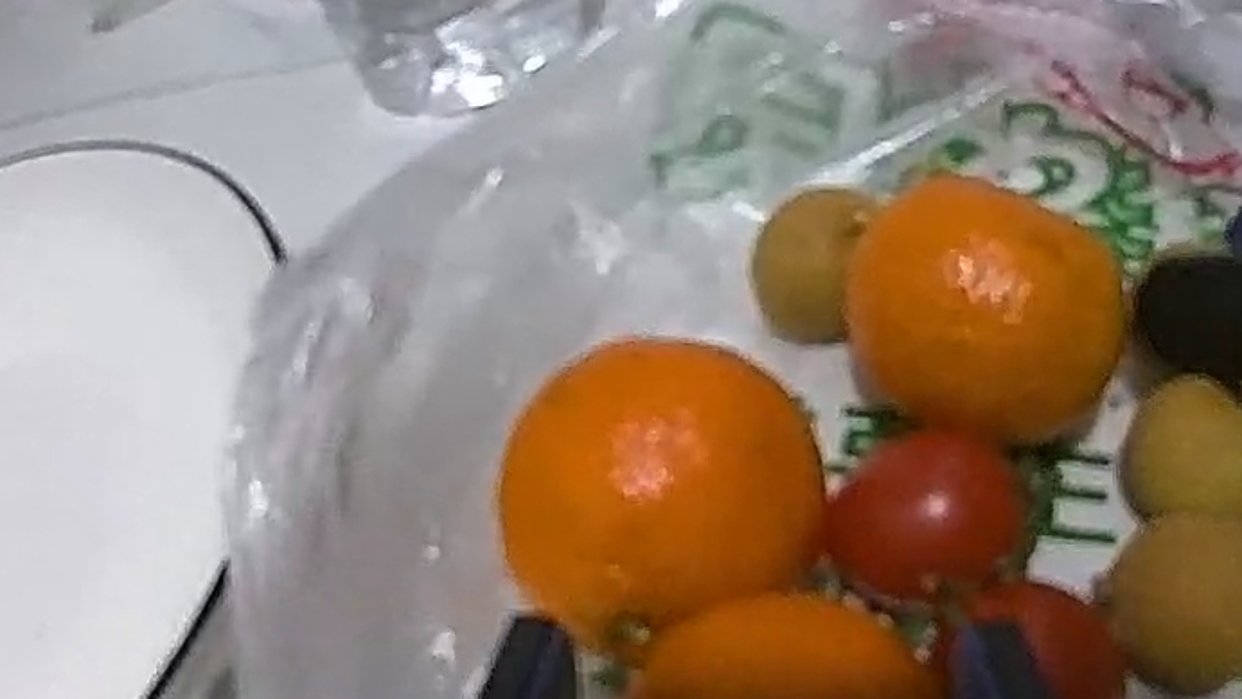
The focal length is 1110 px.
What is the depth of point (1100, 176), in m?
0.223
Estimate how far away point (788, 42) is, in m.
0.214
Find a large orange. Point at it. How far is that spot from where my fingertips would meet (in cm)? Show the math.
Where the fingertips would meet: at (755, 663), depth ≈ 13.1 cm
Large orange: at (658, 486), depth ≈ 13.1 cm
Forward = object depth - fingertip depth = 13.1 - 13.1 = 0.0 cm
Right of the fingertips ≈ -1.2 cm
Down from the fingertips ≈ -2.2 cm
Distance = sqrt(forward^2 + right^2 + down^2) = sqrt(0.0^2 + (-1.2)^2 + (-2.2)^2) = 2.5 cm
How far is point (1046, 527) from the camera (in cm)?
16.8
